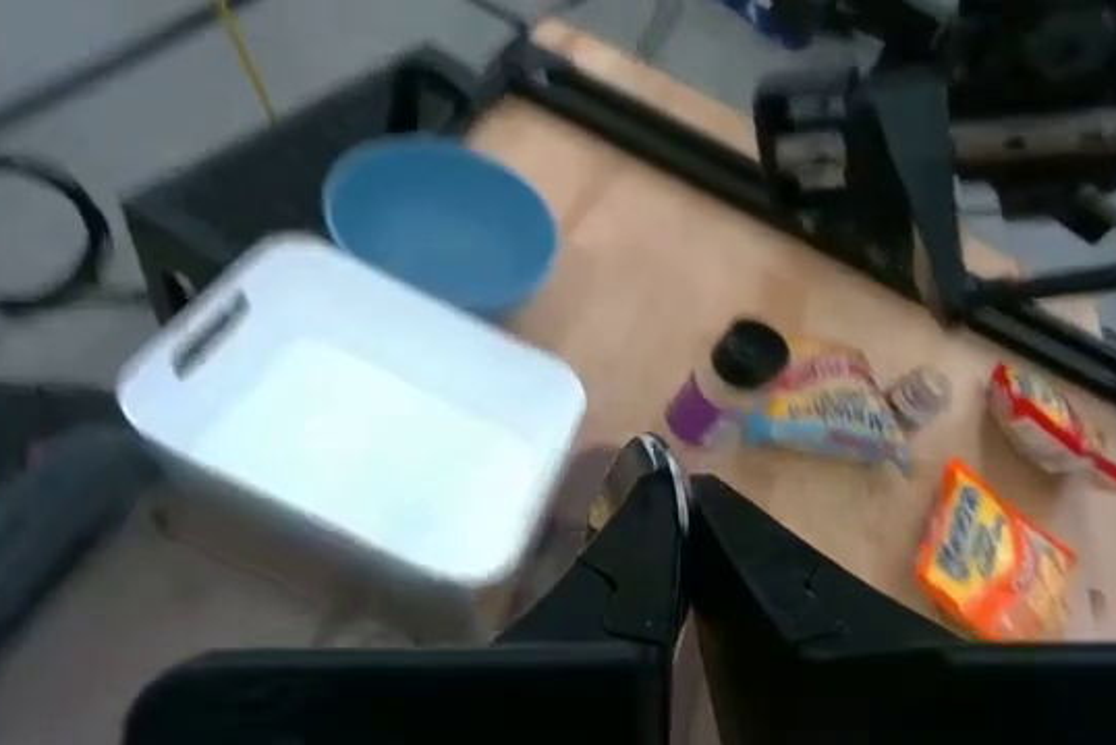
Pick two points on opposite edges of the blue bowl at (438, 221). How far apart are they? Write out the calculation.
True size ~ 15.2 cm
Opposite edges: (335, 160), (548, 271)
Size in pixels = sqrt((548 - 335)**2 + (271 - 160)**2) = 240 px
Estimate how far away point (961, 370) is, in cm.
64.3
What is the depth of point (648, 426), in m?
0.483
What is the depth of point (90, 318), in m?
1.253
